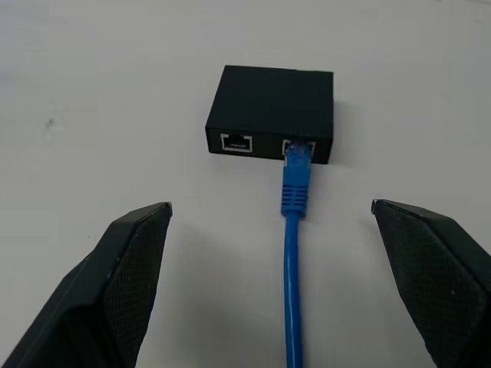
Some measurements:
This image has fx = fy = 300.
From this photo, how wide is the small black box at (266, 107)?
5.4 cm
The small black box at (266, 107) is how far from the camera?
13.6 cm
